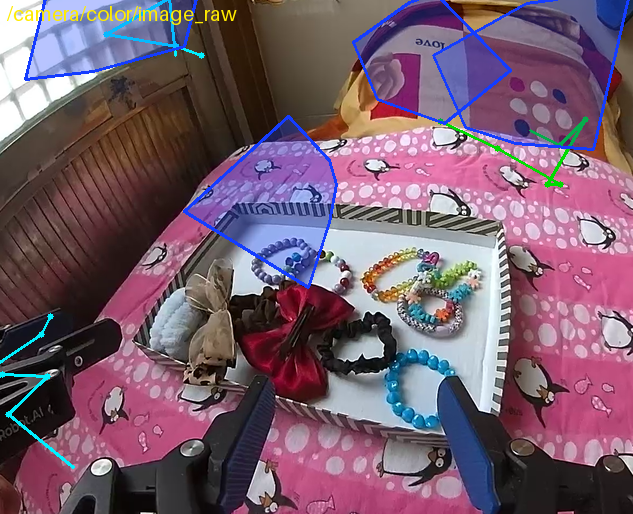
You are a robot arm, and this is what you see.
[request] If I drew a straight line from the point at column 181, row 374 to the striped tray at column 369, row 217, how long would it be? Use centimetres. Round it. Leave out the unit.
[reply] 26
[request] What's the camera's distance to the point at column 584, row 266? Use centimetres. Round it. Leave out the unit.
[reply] 27
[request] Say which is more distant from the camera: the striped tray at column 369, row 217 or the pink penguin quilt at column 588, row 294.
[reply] striped tray
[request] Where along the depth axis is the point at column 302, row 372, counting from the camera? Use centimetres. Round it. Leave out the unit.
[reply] 25
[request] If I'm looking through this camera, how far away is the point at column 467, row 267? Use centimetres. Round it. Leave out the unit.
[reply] 30
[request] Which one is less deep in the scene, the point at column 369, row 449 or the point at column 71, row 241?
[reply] point at column 369, row 449
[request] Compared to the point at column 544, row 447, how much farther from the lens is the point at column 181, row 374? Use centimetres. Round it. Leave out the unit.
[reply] 12
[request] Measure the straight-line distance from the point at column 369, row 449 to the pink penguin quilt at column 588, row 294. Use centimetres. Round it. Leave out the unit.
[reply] 26
